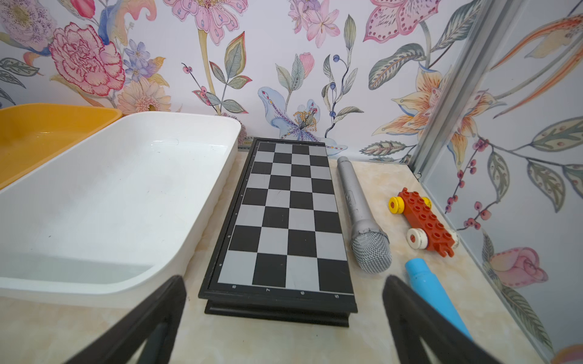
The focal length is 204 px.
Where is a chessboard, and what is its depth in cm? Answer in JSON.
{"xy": [284, 214], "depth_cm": 29.1}
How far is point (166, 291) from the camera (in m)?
0.086
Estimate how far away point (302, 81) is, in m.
0.429
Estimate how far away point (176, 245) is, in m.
0.205
